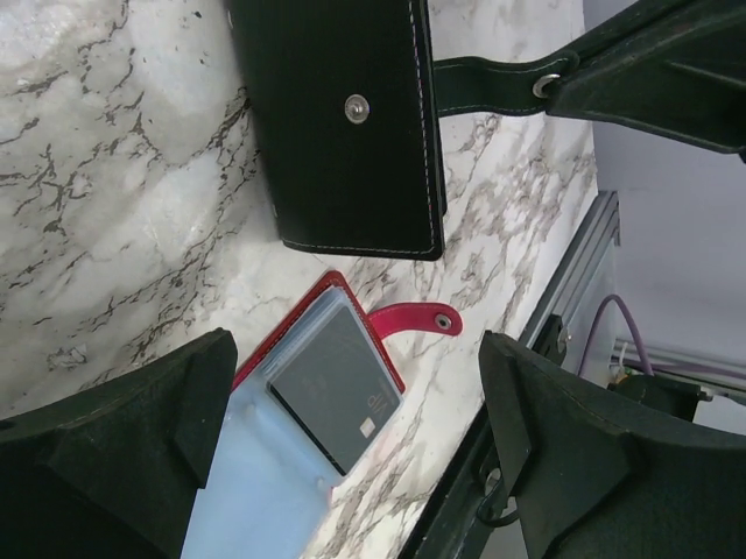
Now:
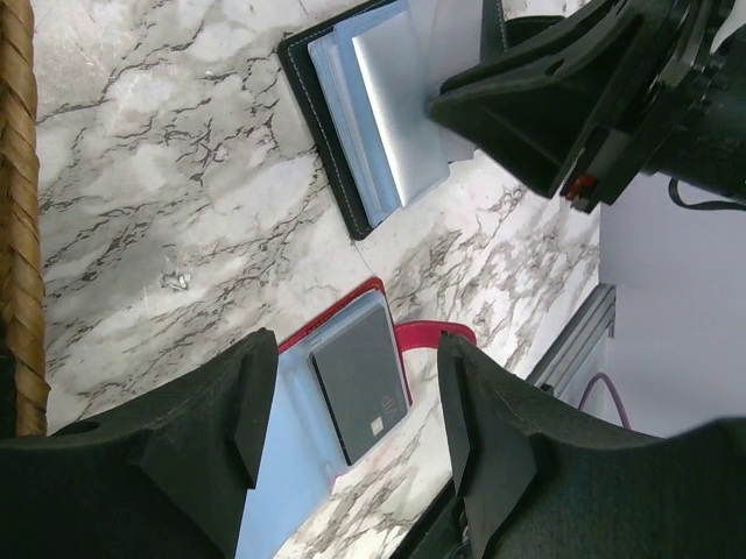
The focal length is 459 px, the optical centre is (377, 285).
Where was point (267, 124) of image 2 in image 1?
[136, 129]
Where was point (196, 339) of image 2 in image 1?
hidden
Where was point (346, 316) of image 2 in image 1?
[303, 328]
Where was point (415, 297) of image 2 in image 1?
[387, 275]
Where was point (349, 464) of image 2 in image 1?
[343, 474]
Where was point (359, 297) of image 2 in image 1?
[316, 300]
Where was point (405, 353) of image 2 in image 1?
[386, 339]
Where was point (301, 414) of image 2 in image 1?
[273, 446]
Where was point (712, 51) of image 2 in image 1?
out of view
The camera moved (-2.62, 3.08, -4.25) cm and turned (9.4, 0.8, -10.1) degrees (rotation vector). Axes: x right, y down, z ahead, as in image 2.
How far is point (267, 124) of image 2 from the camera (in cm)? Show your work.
Match in image 1: (136, 129)
Lens distortion: small
Corrected for the turn = (136, 129) rotated by (-9.4, -0.8, 10.1) degrees = (163, 170)
Parallax in x = 163 - 267 = -104 px
Pixels from centre = 163 - 377 = -214 px
Depth = (focal length * move right - pixels from centre * move ahead) / parallax = (459 * (-2.62) - (-214) * (-4.25)) / (-104) = (-1202.58 - 909.5) / (-104) = -2112.08 / (-104) = 20.3 cm
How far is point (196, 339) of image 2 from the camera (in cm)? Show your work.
Match in image 1: hidden, so can't triangulate
Depth: about 19.6 cm
